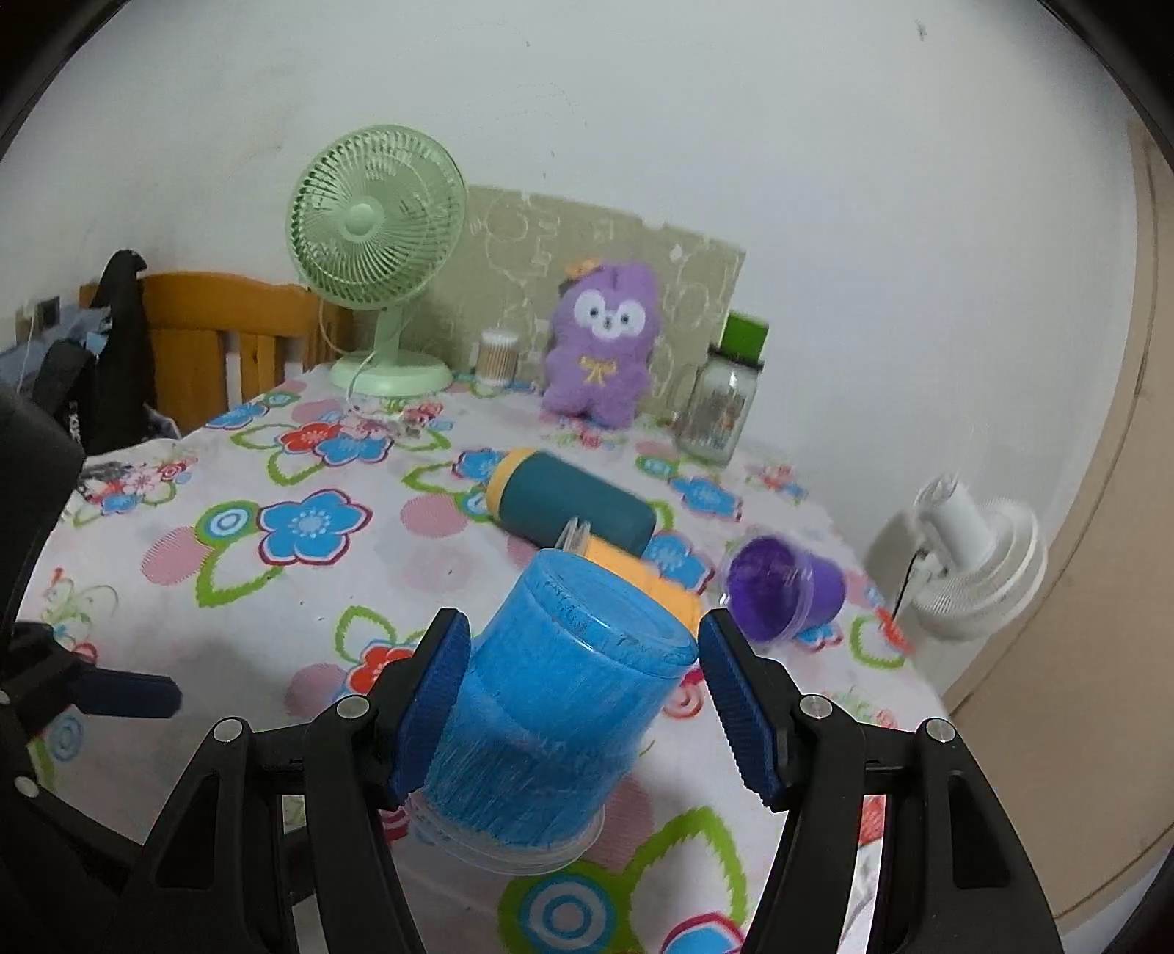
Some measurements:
Query: Which of these two is further from the camera: the purple plush at [605, 323], the purple cup at [772, 584]? Use a full sentence.
Result: Of the purple plush at [605, 323] and the purple cup at [772, 584], the one farther from the camera is the purple plush.
Query: Looking at the picture, what's the actual width of the purple plush at [605, 323] in cm? Use a full sentence.
Result: The width across the purple plush at [605, 323] works out to 12.9 centimetres.
